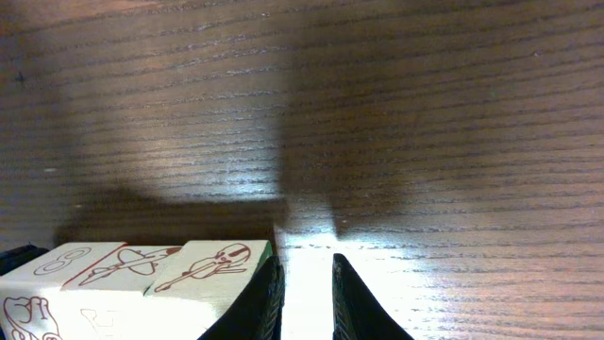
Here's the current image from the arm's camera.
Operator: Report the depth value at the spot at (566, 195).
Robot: Its depth is about 9 cm.
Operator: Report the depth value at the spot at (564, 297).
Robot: Its depth is about 10 cm.
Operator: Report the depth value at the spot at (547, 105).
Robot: Its depth is about 9 cm.
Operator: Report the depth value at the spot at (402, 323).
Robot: Its depth is about 11 cm.
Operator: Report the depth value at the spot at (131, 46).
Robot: Its depth is about 11 cm.
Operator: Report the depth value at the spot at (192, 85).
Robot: Its depth is about 11 cm.
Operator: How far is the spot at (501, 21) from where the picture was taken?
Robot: I'd say 9 cm.
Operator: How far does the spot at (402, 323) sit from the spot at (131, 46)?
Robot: That's roughly 14 cm.
